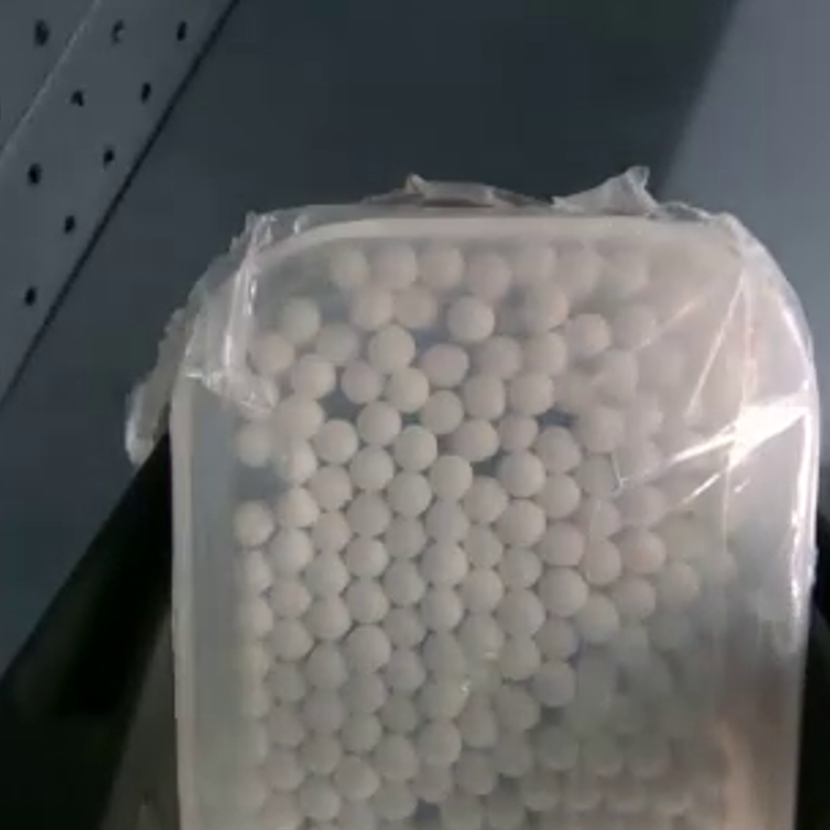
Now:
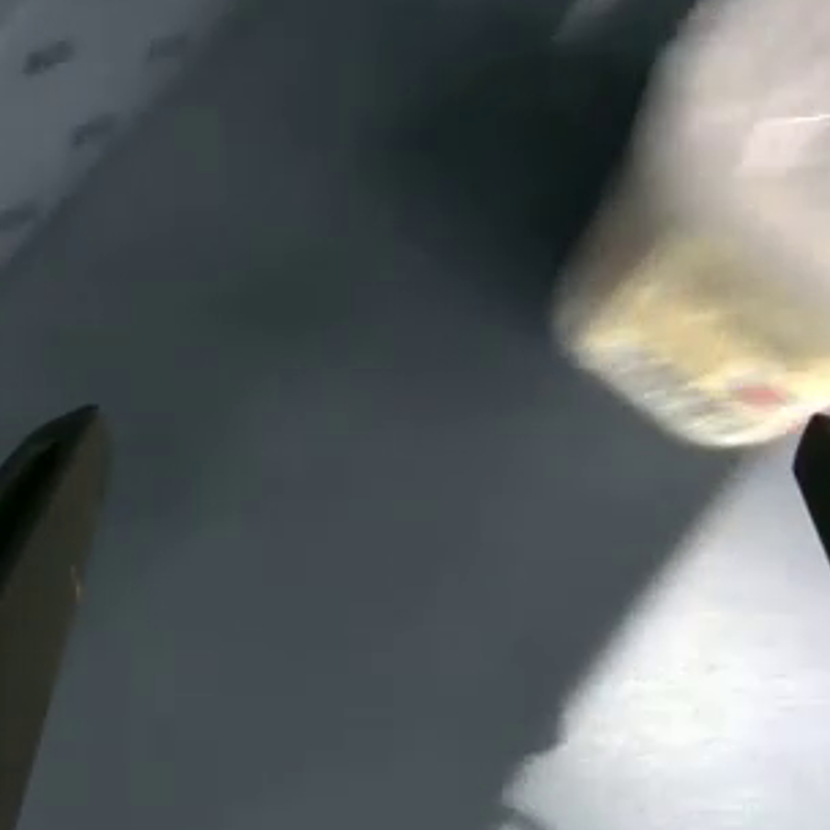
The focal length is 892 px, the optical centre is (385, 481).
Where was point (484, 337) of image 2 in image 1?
hidden
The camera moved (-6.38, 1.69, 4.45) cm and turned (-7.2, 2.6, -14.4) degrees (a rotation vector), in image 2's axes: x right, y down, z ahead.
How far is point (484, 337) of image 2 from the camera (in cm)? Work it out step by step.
In image 1: hidden, so can't triangulate
Depth by eye ~ 19.8 cm
